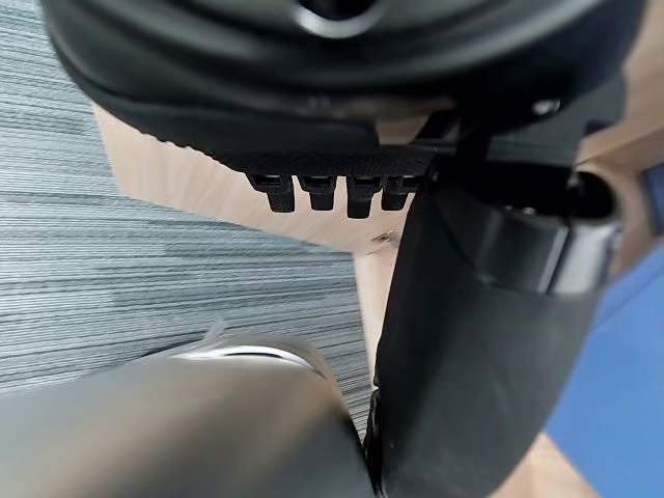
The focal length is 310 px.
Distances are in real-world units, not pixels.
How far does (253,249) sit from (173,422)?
1.798 feet

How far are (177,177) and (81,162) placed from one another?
251 mm

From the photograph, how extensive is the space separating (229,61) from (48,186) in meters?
0.620

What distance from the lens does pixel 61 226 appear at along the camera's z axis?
46.6 centimetres

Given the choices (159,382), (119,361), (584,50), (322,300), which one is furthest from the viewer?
(322,300)

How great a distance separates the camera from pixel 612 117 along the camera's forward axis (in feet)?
0.155

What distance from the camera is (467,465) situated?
2.33 inches

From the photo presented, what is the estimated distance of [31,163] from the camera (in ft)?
1.508

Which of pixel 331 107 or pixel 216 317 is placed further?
pixel 216 317

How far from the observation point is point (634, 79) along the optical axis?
8.18 inches

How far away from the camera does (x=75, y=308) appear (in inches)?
17.82

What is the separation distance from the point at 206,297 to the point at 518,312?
564mm

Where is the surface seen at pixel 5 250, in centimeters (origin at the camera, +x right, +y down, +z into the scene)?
(-48.4, -1.8, 42.8)

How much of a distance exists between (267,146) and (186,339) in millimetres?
536

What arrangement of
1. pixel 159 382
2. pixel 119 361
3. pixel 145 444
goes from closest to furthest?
pixel 145 444 → pixel 159 382 → pixel 119 361

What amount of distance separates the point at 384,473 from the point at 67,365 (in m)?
0.555

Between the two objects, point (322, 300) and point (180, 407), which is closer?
point (180, 407)

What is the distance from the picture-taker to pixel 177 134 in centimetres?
5.7

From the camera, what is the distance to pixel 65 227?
468 mm

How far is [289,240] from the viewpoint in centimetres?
63.2

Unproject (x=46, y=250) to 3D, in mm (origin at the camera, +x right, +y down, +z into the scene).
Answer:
(-443, -19, 450)

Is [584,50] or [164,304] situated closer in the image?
[584,50]

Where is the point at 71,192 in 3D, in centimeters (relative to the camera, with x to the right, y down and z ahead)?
(-43.1, -11.2, 48.0)
